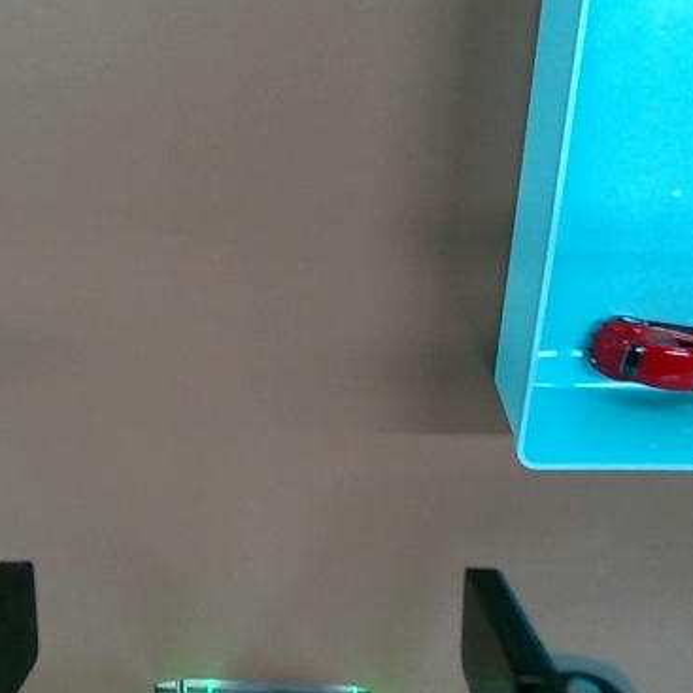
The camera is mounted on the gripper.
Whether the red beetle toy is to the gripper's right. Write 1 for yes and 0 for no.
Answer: 1
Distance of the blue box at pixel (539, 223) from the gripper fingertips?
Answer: About 336 millimetres.
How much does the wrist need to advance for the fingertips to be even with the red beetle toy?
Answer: Around 341 millimetres forward.
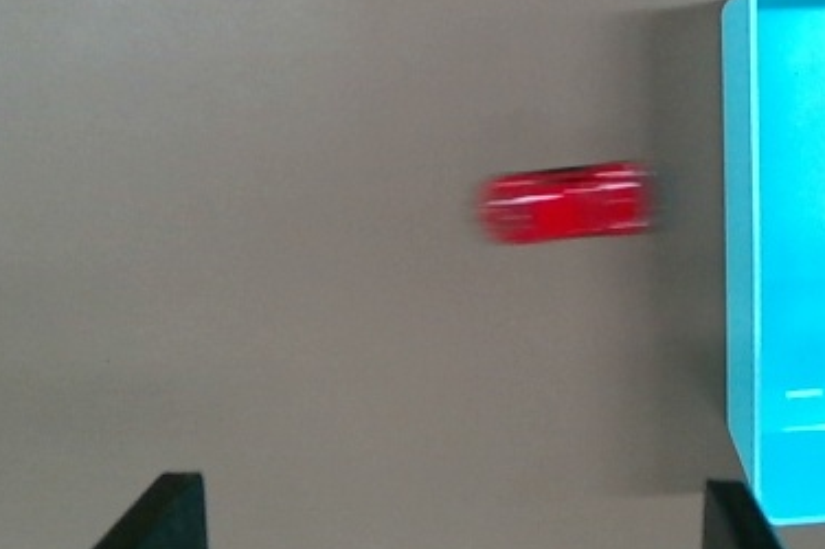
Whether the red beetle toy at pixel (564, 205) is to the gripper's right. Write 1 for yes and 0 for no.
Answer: 1
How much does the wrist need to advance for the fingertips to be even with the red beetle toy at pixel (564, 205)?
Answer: Around 398 millimetres forward.
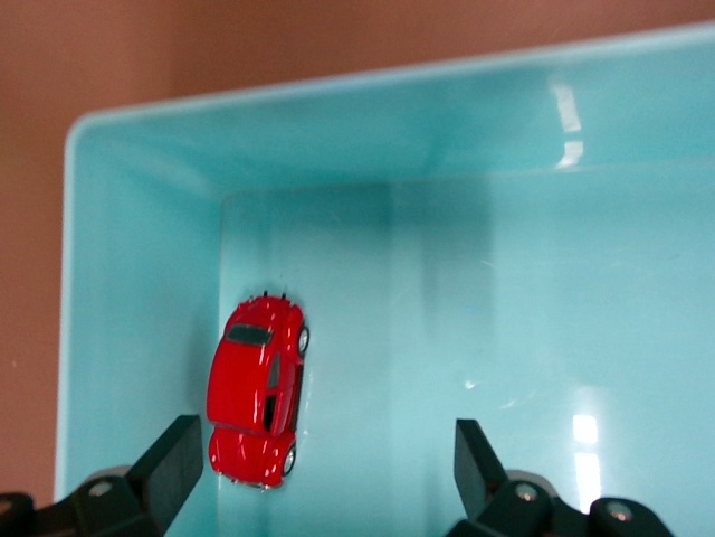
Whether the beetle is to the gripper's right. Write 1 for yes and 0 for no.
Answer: 0
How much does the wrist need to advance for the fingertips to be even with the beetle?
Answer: Around 60 millimetres forward.
